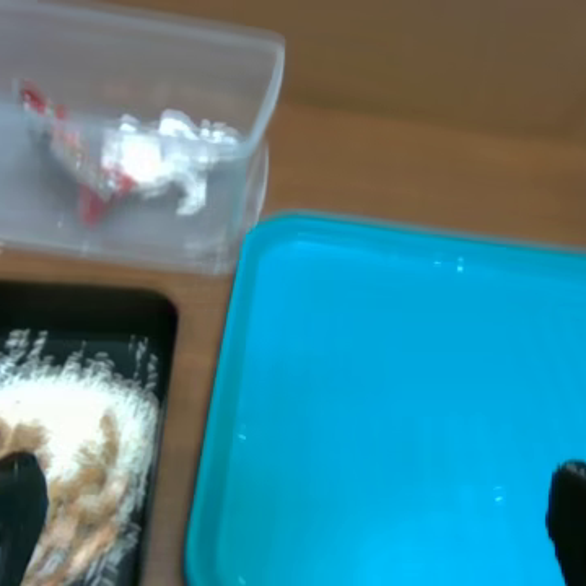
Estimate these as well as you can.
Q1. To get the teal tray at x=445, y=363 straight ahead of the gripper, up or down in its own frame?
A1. Down

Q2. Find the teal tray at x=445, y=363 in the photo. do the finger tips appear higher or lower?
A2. Lower

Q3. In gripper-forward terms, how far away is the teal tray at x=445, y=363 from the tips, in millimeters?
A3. About 226mm

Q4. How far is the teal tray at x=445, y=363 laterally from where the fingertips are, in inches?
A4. Right by 3.8in

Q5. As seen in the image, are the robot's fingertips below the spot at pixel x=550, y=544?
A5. No

